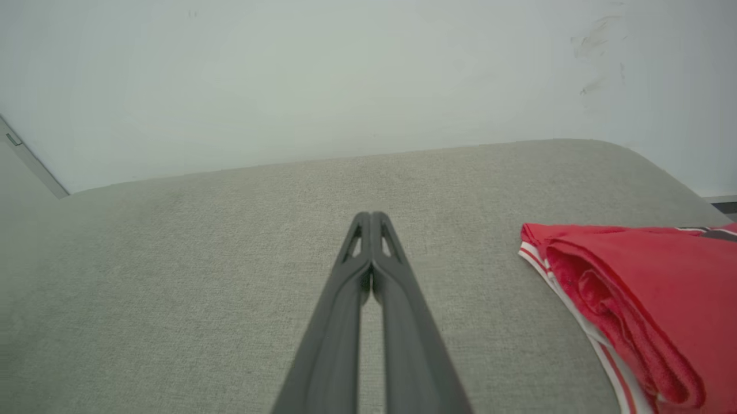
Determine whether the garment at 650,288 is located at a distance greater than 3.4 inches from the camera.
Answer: yes
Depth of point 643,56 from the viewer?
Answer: 20 inches
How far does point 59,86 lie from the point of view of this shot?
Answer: 25 inches
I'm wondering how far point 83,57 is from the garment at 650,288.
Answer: 39 inches
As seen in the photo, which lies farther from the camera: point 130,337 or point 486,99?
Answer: point 486,99
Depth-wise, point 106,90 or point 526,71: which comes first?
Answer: point 526,71
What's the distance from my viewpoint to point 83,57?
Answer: 23 inches
